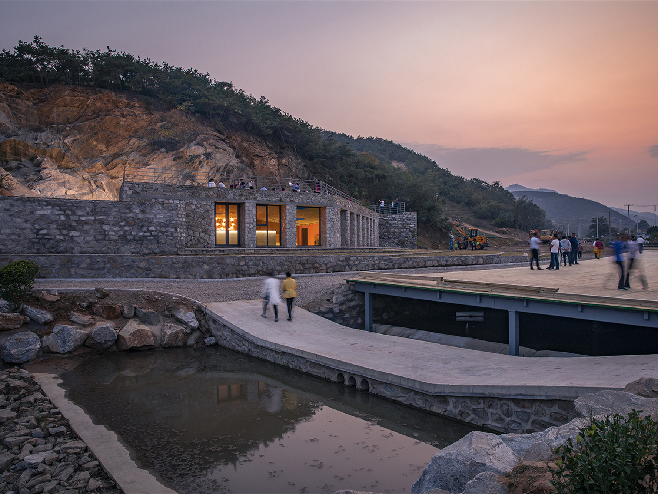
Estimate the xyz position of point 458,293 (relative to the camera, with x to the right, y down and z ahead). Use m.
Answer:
(3.57, 1.27, 10.92)

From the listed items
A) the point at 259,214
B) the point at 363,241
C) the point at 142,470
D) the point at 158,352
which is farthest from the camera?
the point at 363,241

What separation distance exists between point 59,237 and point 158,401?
13.6 meters

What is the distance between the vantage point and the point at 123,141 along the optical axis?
37.3m

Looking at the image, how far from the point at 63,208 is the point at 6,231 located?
238 cm

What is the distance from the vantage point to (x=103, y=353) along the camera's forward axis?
1272 cm

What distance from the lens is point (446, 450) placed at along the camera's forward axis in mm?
4828

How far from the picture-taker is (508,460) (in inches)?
172

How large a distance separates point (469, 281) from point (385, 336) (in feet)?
9.69

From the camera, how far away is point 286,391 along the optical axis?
9.77m

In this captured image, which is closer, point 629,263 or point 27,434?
point 27,434

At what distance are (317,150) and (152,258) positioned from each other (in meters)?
39.6

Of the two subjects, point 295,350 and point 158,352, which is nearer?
point 295,350

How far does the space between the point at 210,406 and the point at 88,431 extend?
242cm

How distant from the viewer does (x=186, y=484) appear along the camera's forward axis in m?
5.97

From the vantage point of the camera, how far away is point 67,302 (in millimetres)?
13679

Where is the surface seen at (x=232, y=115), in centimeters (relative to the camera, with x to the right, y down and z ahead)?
(-1133, -1541, 4723)

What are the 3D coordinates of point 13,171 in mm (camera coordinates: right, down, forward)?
(-23252, -5601, 30065)

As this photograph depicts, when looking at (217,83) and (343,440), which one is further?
(217,83)

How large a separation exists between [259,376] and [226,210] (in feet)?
62.2

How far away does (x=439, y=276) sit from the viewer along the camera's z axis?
12.7m

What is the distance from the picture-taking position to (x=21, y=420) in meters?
7.77

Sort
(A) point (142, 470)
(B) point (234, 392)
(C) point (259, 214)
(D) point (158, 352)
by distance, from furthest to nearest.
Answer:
(C) point (259, 214)
(D) point (158, 352)
(B) point (234, 392)
(A) point (142, 470)
